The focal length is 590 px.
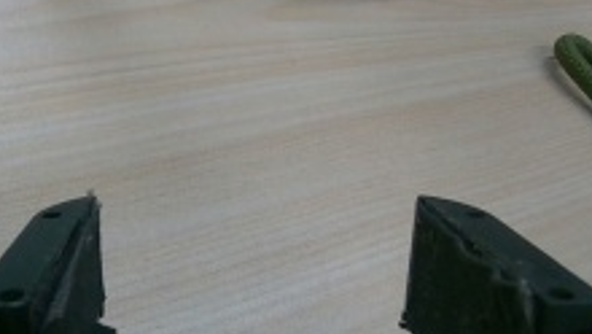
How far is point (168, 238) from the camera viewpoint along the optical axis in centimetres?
14.1

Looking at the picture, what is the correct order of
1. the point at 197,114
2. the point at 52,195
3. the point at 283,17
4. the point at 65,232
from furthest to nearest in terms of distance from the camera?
the point at 283,17 > the point at 197,114 > the point at 52,195 > the point at 65,232

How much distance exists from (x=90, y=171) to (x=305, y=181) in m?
0.06

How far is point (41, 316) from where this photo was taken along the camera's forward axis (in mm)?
66

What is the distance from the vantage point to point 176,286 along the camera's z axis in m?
0.13

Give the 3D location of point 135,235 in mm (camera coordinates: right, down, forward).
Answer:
(-39, 17, 139)

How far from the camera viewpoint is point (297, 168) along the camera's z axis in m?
0.17

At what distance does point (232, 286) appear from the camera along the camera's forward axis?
13.9 centimetres

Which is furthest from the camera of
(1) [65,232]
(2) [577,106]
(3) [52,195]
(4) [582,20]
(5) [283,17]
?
(4) [582,20]

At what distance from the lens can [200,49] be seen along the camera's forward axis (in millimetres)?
194

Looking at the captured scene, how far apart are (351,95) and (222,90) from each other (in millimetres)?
46

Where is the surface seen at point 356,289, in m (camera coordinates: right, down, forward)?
(0.015, 0.031, 0.151)

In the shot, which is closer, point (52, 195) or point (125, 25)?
point (52, 195)

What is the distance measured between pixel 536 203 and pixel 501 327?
13.0cm

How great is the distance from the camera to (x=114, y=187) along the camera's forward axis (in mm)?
146

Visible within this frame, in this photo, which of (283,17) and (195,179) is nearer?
(195,179)

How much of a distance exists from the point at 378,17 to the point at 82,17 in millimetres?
117

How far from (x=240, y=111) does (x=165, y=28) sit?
0.142 feet

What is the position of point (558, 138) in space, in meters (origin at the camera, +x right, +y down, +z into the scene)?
(0.093, -0.010, 0.227)

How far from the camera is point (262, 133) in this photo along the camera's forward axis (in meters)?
0.18

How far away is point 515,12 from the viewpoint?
283 millimetres

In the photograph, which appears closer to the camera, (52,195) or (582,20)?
(52,195)

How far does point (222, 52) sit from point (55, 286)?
13.6 cm
